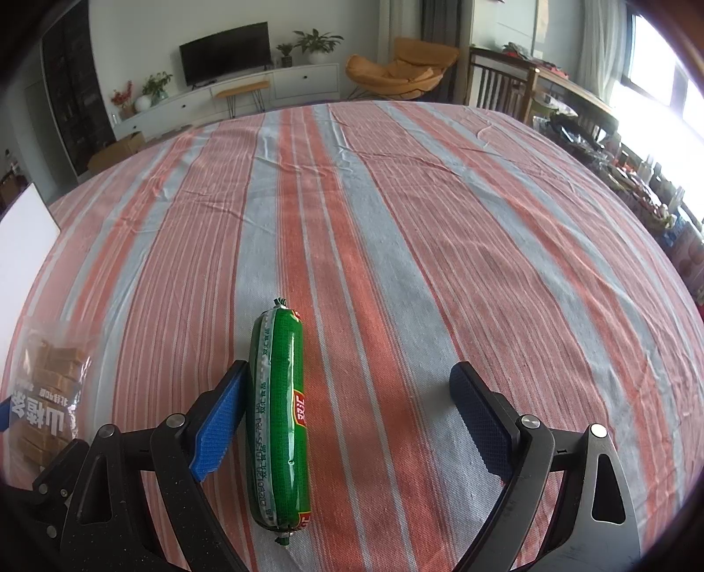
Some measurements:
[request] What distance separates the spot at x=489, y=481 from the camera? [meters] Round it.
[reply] About 0.08 m
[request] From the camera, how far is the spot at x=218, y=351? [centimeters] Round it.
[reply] About 12 cm
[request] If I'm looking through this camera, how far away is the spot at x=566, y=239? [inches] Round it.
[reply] About 7 in
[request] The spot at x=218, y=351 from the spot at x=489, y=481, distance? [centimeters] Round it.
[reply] About 14 cm
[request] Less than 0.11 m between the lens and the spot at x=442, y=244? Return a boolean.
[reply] False
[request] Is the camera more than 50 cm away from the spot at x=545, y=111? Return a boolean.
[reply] True
